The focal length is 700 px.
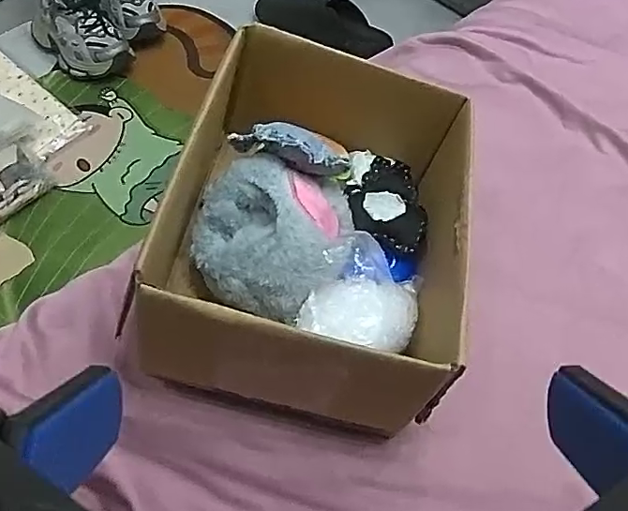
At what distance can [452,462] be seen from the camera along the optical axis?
36.3 centimetres

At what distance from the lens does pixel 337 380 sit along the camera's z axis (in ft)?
1.04

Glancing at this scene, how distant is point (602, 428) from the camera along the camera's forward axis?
111 mm

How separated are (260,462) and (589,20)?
1.874 ft

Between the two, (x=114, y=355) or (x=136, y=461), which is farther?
(x=114, y=355)

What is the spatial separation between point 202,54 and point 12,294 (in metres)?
0.60

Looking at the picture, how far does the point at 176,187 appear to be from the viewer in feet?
1.07

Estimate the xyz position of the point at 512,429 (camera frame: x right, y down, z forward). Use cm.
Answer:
(11.3, 10.1, 38.1)

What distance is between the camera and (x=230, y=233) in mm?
369

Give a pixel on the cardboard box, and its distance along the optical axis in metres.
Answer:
(288, 365), 0.314 metres

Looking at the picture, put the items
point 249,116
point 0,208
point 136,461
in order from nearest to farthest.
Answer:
point 136,461 → point 249,116 → point 0,208

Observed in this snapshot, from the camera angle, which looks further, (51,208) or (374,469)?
(51,208)

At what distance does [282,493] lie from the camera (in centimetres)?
33.4

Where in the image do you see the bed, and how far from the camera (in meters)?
(626, 181), 0.520 meters

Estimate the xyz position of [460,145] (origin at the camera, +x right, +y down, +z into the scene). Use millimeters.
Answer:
(85, -64, 398)

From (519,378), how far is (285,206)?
17.8 centimetres

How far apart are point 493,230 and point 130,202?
0.66 metres

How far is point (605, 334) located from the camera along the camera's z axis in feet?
1.41

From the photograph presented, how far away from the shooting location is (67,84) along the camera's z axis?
3.723ft
